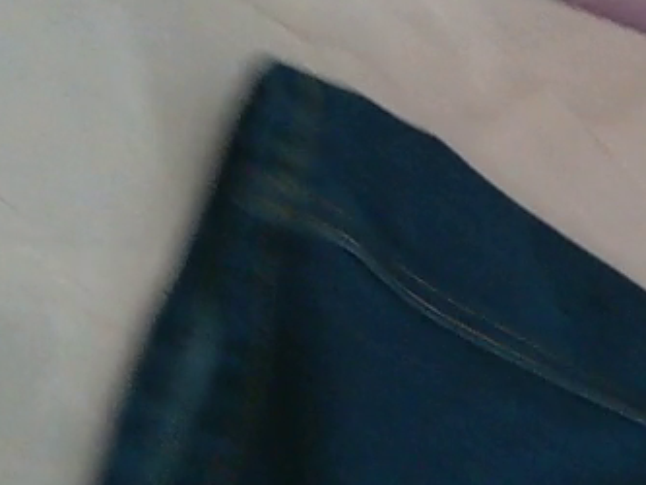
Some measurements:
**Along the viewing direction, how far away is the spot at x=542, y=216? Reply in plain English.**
The distance between the lens and the spot at x=542, y=216 is 11.1 in.

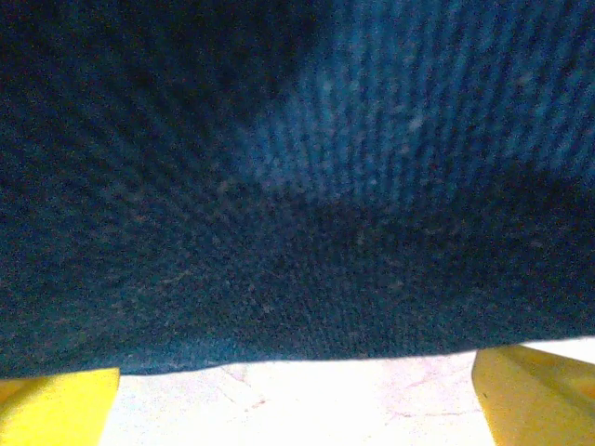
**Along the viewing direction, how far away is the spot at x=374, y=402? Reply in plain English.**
The distance between the lens and the spot at x=374, y=402 is 8.3 in.

